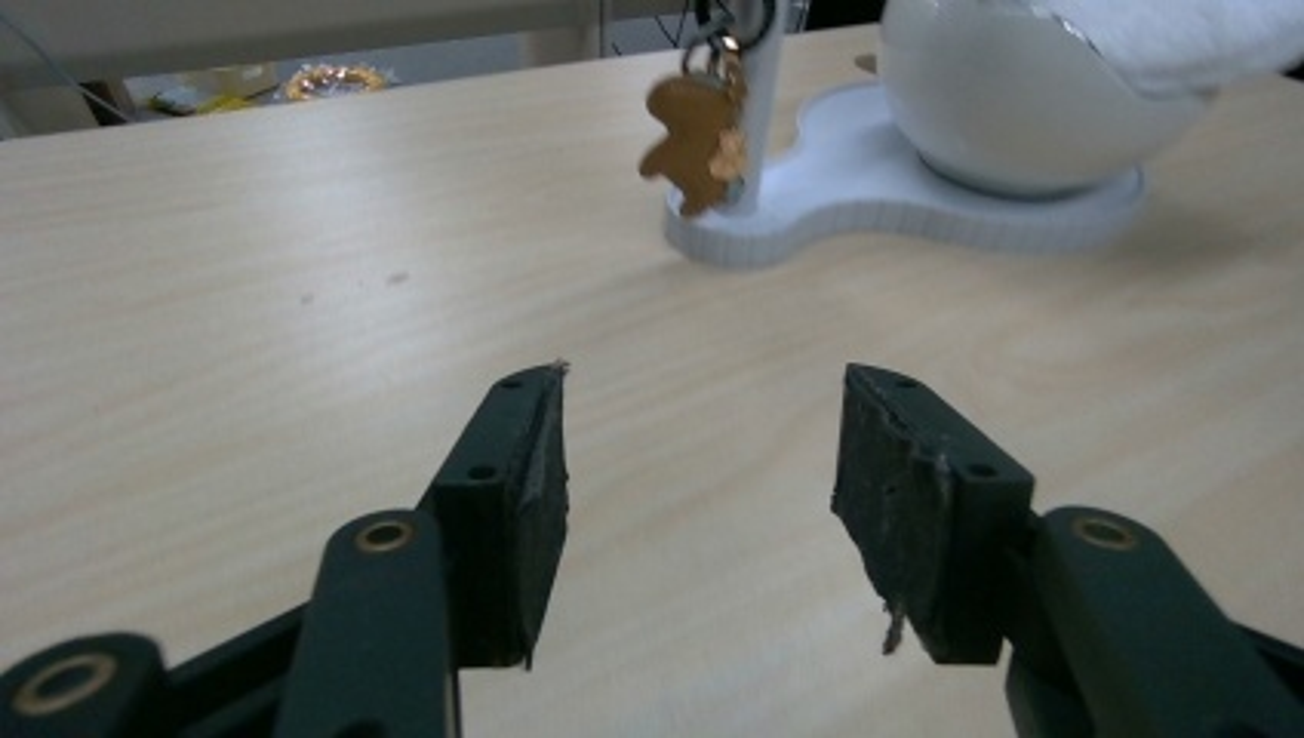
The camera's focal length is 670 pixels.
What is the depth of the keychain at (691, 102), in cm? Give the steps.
Real size ≈ 3.3 cm
Edges: (651, 95), (742, 111)
Apparent size = √((742 − 651)² + (111 − 95)²) = 92 px
Depth = focal length × real size ÷ apparent size = 670 × 3.3 ÷ 92 = 24.0 cm
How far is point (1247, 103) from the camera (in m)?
0.44
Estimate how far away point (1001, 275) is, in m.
0.28
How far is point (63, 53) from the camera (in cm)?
112.2
